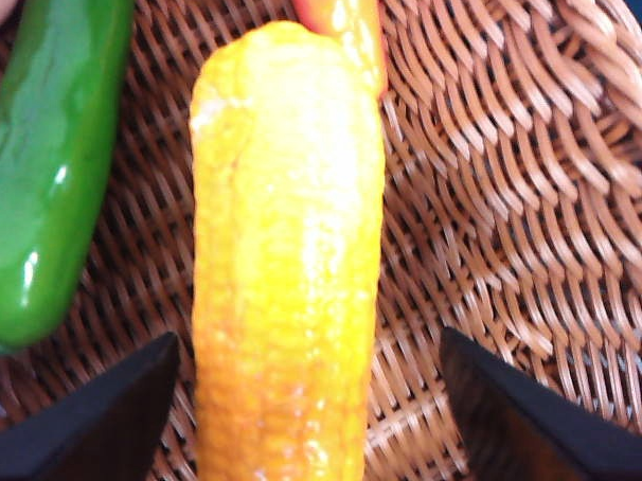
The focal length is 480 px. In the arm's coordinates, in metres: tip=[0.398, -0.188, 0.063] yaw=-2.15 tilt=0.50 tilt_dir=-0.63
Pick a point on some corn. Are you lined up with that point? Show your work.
Corn: at (287, 260)
Going straight down, the gripper lands at: (314, 342)
Gap right in the picture: about -0.006 m
Gap up in the picture: about 0.020 m
Picture right, in the arm's axes = (cos(yaw), sin(yaw)) = (cos(-2.15), sin(-2.15)) = (-0.547, -0.837)
Picture up, in the arm's axes = (-sin(yaw), cos(yaw)) = (0.837, -0.547)
Move = gap right * picture right + gap up * picture up = -0.006 * (-0.547, -0.837) + 0.020 * (0.837, -0.547) = (0.020, -0.006) m
Target = tip + move = (0.398, -0.188) + (0.020, -0.006) = (0.418, -0.194) m
Length of the move = sqrt(0.020^2 + (-0.006)^2) = 0.021 m
Lined up (within 0.02 m)? 0.021 >= 0.02, so no
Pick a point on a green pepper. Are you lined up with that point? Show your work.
Green pepper: at (37, 184)
Going straight down, the gripper lands at: (314, 342)
Gap right in the picture: about -0.068 m
Gap up in the picture: about 0.039 m
Picture right, in the arm's axes = (cos(yaw), sin(yaw)) = (cos(-2.15), sin(-2.15)) = (-0.547, -0.837)
Picture up, in the arm's axes = (-sin(yaw), cos(yaw)) = (0.837, -0.547)
Move = gap right * picture right + gap up * picture up = -0.068 * (-0.547, -0.837) + 0.039 * (0.837, -0.547) = (0.070, 0.036) m
Target = tip + move = (0.398, -0.188) + (0.070, 0.036) = (0.468, -0.152) m
Length of the move = sqrt(0.070^2 + 0.036^2) = 0.079 m
Lined up (within 0.02 m)? 0.079 >= 0.02, so no
